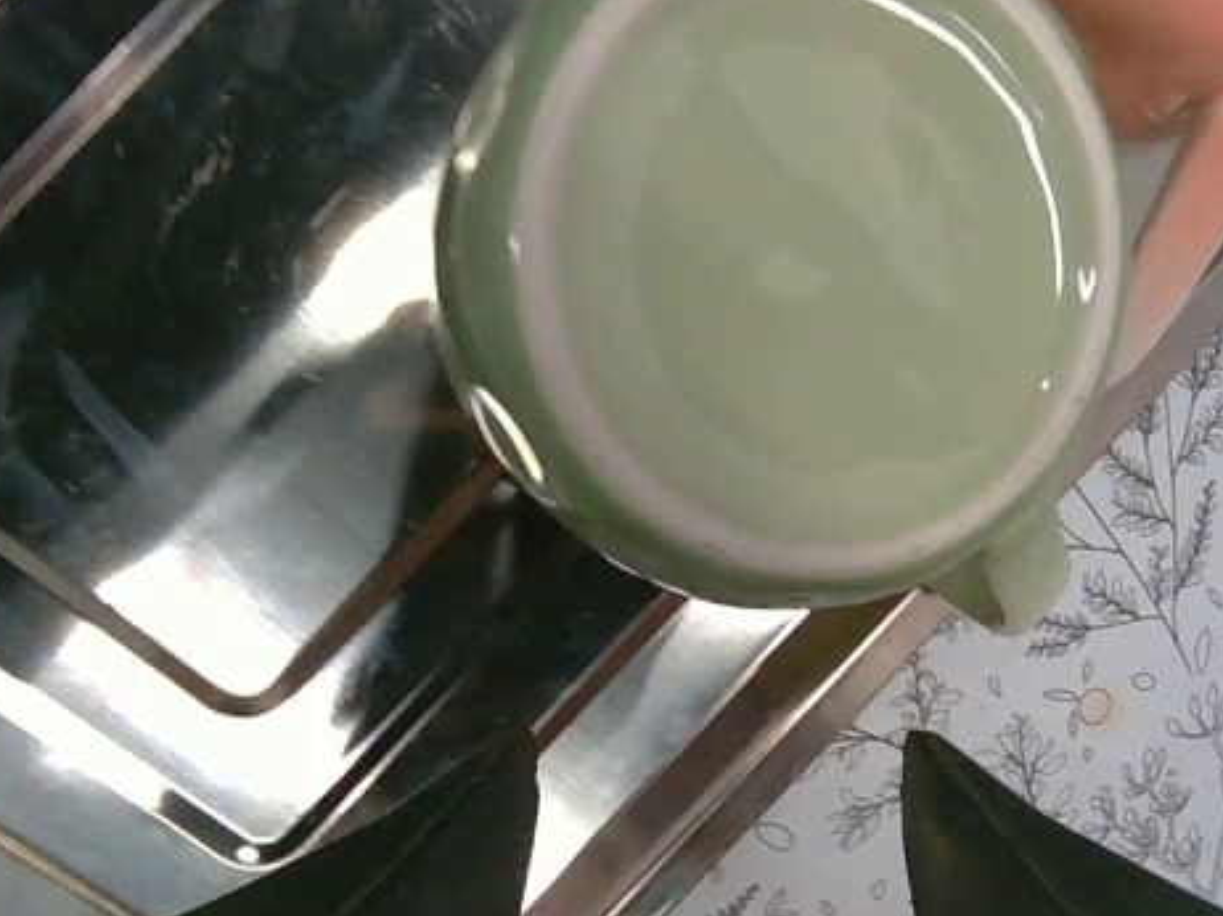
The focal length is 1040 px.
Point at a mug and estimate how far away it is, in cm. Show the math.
Location: (782, 244)
Edge pixels: (438, 247), (1118, 309)
Size in pixels = sqrt((1118 - 438)^2 + (309 - 247)^2) = 683 px
Real size: about 7.8 cm
Depth = focal length * real size / size in pixels = 1040 * 7.8 / 683 = 11.9 cm
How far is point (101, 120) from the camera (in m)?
0.17
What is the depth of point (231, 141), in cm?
17.3
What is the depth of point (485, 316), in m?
0.11
